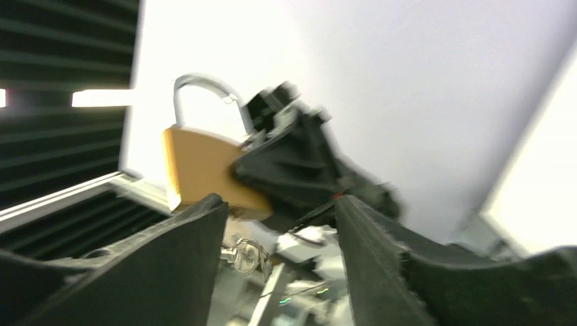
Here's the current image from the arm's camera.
farther target (the point at (339,30), the point at (40,138)):
The point at (40,138)
the point at (488,43) z distance from camera:
60.1 cm
depth to the point at (490,211):
56.0 cm
the point at (463,158) depth (from camera):
66.2 cm
distance the point at (490,211) to the point at (339,30):
48.3 cm
depth reading for the point at (460,57):
61.7 cm
depth to the point at (421,127):
66.6 cm
